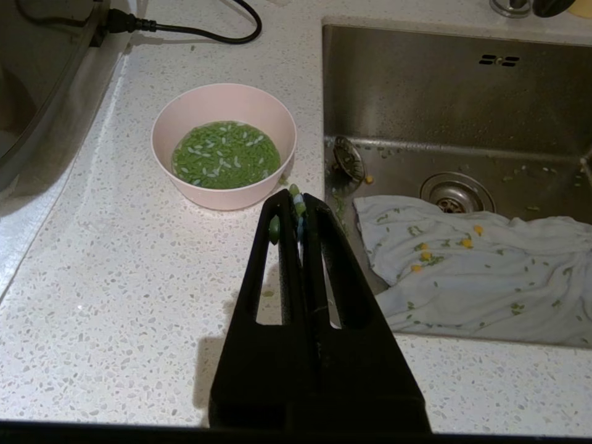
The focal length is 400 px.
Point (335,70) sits 22.7 inches from the camera.
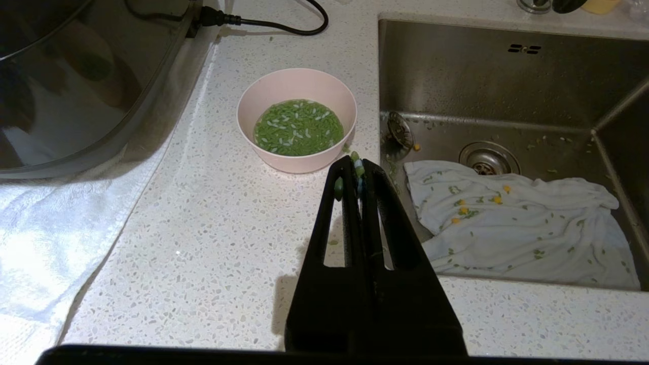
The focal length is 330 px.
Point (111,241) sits 11.9 inches from the camera.
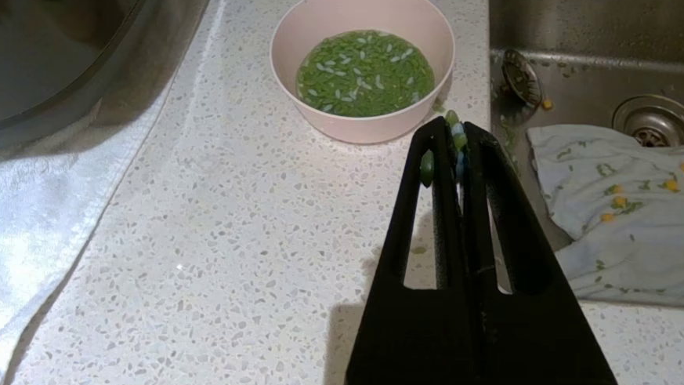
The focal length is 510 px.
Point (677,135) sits 22.4 inches from the camera.
